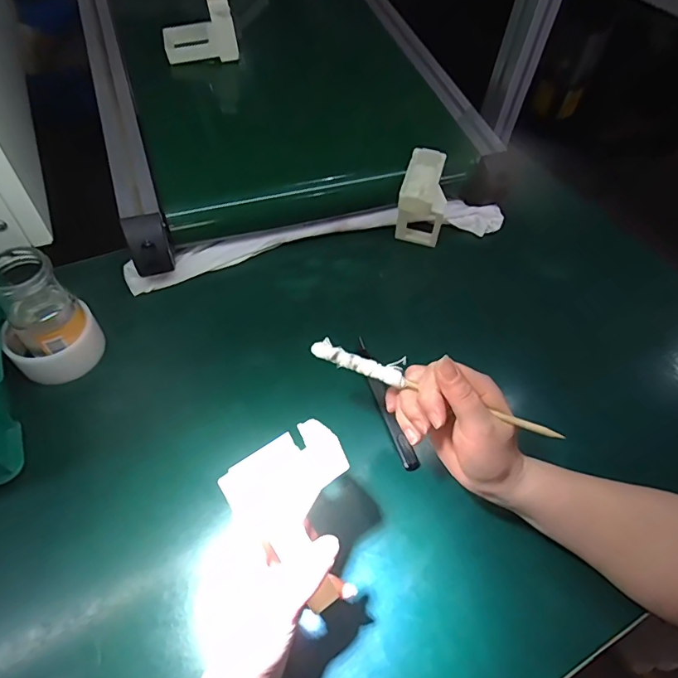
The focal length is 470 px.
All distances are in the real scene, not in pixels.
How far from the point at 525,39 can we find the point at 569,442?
0.64 meters

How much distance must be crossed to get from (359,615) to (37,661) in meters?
0.24

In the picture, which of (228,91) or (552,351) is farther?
(552,351)

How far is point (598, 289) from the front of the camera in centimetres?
69.0

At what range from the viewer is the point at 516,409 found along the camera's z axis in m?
0.88

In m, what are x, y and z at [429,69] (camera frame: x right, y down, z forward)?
(0.131, -0.389, 0.672)

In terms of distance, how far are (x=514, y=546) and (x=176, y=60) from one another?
2.364 ft

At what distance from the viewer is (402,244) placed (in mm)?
629

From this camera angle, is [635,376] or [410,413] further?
[635,376]

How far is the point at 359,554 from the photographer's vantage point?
0.39m

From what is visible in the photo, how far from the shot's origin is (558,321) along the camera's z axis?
0.75 metres

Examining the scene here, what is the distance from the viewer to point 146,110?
59.3 centimetres

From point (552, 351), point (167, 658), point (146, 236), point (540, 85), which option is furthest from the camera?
point (540, 85)

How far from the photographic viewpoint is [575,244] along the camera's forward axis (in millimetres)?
696

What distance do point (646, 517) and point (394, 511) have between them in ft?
0.65

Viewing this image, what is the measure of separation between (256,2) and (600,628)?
0.96 meters

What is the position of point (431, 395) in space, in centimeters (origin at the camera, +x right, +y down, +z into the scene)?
(6.7, 4.1, 33.7)

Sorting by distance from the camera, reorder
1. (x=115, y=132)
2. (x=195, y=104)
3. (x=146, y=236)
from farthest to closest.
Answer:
(x=195, y=104), (x=115, y=132), (x=146, y=236)

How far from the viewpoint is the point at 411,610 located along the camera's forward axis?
36.9 centimetres

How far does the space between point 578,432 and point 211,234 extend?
68.8cm

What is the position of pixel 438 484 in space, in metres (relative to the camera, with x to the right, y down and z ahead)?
(0.091, 0.134, 0.429)

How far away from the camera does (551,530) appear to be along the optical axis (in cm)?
36.9

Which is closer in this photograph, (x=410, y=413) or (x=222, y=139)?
(x=410, y=413)
